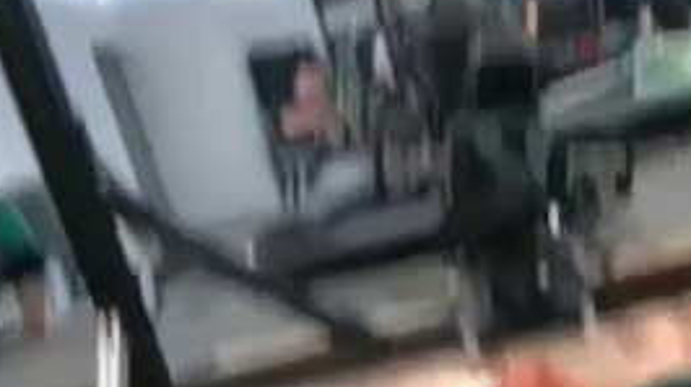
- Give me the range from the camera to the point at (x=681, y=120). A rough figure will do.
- Roughly 101 cm.
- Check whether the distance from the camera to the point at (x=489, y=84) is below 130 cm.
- Yep
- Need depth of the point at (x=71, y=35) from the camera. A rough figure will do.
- Close to 469 cm.
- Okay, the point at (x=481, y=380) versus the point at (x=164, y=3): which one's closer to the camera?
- The nearer one is the point at (x=481, y=380).
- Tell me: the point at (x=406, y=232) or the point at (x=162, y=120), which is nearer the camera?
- The point at (x=406, y=232) is in front.
